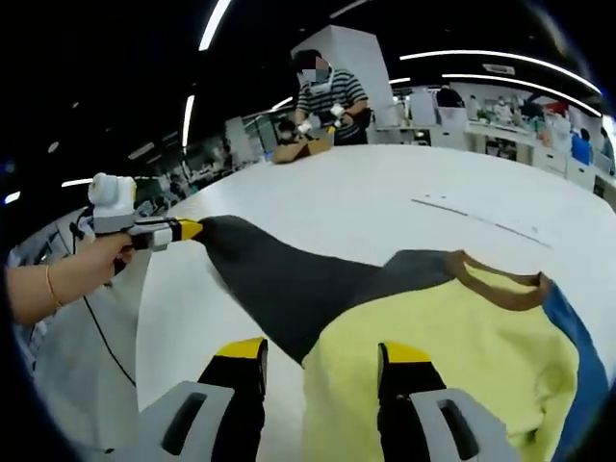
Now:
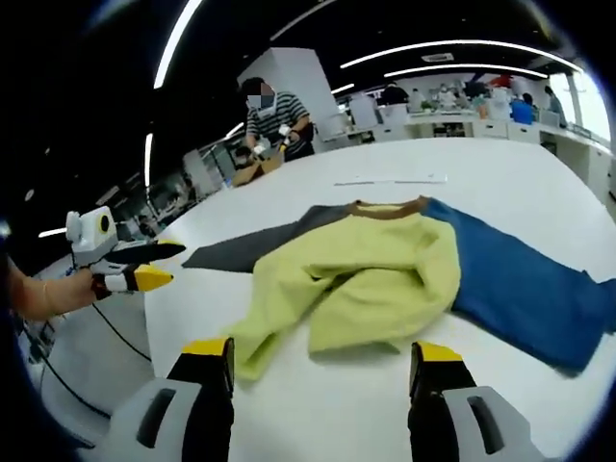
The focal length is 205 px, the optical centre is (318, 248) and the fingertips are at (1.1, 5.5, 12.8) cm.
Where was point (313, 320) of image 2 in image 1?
out of view
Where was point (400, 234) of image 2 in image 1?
[525, 349]
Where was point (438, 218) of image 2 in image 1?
[560, 327]
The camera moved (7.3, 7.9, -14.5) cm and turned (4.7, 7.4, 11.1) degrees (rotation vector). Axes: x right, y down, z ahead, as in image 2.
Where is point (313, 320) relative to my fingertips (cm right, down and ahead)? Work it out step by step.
Match in image 1: out of view, so can't triangulate
Estimated depth ≈ 17.3 cm
Right of the camera ≈ -0.5 cm
Down from the camera ≈ 6.4 cm
Offset = (right, down, depth) - fingertips = (-0.5, 6.4, 17.3) - (1.1, 5.5, 12.8) = (-1.6, 0.9, 4.5) cm
Is that point where the fingertips would close? no
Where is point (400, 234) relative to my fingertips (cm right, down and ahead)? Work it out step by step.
Match in image 1: (525, 349)
Lens distortion: too large to triangulate
Estimated depth ≈ 25.1 cm
Right of the camera ≈ 10.7 cm
Down from the camera ≈ -1.8 cm
Offset = (right, down, depth) - fingertips = (10.7, -1.8, 25.1) - (1.1, 5.5, 12.8) = (9.6, -7.3, 12.3) cm
Is that point where the fingertips would close? no
